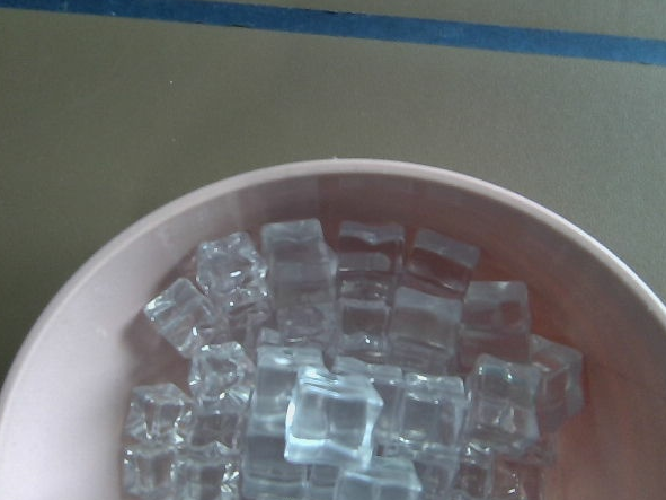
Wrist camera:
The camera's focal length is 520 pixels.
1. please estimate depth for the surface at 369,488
16.7 centimeters
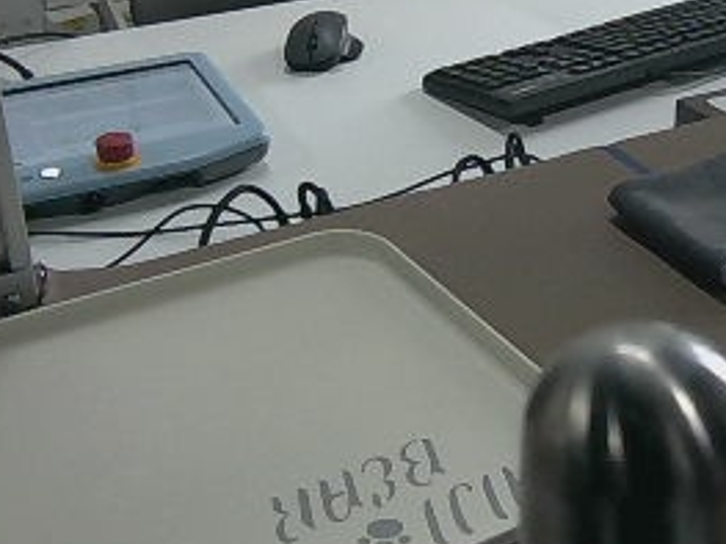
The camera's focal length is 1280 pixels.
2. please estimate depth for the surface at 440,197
79.4 centimeters
